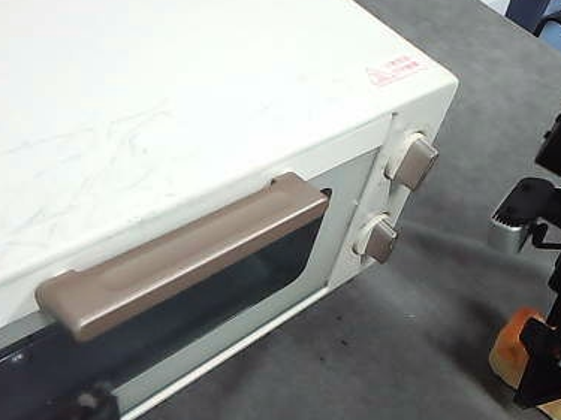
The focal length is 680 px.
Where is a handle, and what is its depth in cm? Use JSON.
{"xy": [102, 296], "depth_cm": 25.8}
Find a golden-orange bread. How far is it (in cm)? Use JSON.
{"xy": [509, 353], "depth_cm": 51.1}
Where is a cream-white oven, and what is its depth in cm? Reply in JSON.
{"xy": [145, 142], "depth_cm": 30.4}
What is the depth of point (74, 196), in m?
0.271
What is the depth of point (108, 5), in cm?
37.1
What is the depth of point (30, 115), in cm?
29.6
